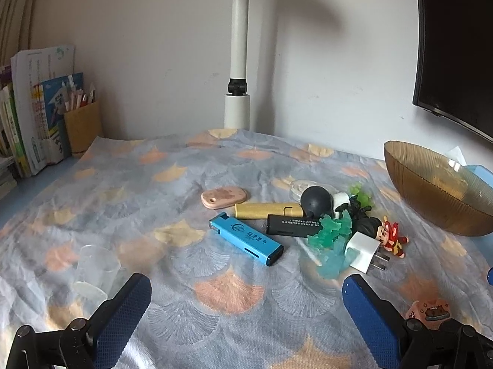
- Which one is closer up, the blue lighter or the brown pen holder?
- the blue lighter
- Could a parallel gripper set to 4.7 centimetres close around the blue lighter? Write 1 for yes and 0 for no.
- 1
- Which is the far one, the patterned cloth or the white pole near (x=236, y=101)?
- the white pole
